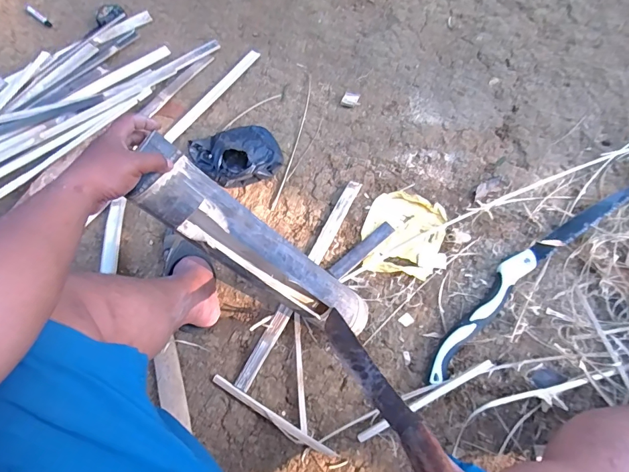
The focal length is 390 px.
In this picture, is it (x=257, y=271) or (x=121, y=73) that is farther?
(x=121, y=73)

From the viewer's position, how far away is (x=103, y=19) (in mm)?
1145

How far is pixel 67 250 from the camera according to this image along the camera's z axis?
354 mm

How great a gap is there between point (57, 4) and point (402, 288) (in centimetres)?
135.1

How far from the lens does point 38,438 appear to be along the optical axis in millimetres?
305

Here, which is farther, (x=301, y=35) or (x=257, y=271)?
(x=301, y=35)

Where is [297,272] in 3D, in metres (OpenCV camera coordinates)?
(-0.027, 0.057, 0.614)

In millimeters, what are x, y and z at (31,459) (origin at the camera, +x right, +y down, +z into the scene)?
(-219, 173, 296)

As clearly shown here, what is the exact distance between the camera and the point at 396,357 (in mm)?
745

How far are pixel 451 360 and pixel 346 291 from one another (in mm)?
236

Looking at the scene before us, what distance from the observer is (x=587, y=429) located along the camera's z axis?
557 millimetres

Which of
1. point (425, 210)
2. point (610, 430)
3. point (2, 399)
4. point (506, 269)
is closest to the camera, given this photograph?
point (2, 399)

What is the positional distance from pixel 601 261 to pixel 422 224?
0.343 m

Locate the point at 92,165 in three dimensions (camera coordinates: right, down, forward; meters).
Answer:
(-0.239, -0.076, 0.414)

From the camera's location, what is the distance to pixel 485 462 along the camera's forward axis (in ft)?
2.185

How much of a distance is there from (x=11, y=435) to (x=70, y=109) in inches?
37.17

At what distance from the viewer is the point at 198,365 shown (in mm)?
751

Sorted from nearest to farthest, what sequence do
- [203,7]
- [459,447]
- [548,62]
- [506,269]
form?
[459,447]
[506,269]
[548,62]
[203,7]

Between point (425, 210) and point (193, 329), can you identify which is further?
point (425, 210)

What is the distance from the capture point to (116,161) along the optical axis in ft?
1.413

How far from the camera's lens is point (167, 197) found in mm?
495

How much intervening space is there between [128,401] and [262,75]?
929 millimetres

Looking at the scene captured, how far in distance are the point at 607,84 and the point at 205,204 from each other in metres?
1.055
